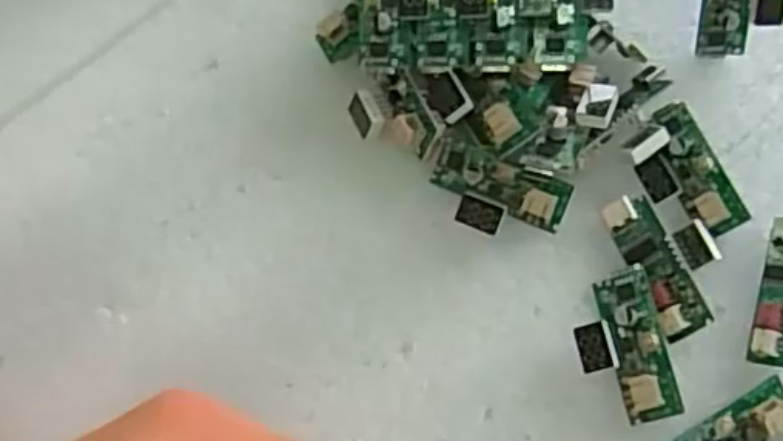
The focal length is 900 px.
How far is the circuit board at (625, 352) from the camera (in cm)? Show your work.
Edge pixels: (601, 280), (645, 424)
Actual span ≈ 3.8 cm
Span in pixels = √((645 − 601)² + (424 − 280)²) = 151 px
Distance from the camera = focal length × actual span ÷ span in pixels = 900 × 3.8 ÷ 151 = 22.6 cm
